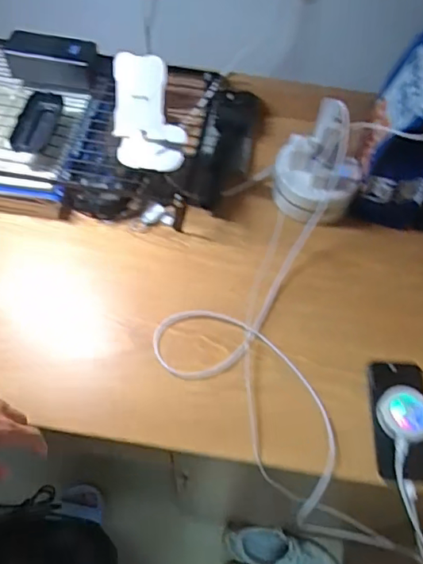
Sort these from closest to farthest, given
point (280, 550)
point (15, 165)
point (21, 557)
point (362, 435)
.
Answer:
point (21, 557), point (362, 435), point (15, 165), point (280, 550)

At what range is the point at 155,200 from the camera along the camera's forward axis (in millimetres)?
762

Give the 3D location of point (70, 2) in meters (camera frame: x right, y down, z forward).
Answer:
(-0.245, -0.485, 0.926)

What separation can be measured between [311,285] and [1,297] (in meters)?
0.42

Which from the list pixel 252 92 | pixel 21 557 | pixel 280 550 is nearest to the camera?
pixel 21 557

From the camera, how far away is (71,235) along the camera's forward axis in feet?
2.50

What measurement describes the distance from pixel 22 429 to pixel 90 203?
354 millimetres

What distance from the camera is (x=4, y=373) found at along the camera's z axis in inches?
25.67

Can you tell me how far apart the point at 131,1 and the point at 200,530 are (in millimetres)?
1251

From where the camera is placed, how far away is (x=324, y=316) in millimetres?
707

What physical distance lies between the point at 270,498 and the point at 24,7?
108.7 cm

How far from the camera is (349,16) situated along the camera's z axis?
0.86 m

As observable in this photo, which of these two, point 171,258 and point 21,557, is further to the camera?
point 171,258

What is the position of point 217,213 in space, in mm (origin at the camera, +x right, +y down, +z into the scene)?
(10, -101, 780)

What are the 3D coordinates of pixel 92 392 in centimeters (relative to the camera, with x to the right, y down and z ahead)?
(-14.3, 13.4, 63.8)

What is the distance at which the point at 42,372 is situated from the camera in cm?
65.5

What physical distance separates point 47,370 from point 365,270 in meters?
0.45

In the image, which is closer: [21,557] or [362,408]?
[21,557]

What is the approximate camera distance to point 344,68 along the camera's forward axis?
0.98m

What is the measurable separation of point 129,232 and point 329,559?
0.88 meters

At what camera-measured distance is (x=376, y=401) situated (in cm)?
62.6

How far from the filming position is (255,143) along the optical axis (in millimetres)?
795

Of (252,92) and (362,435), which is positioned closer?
(362,435)
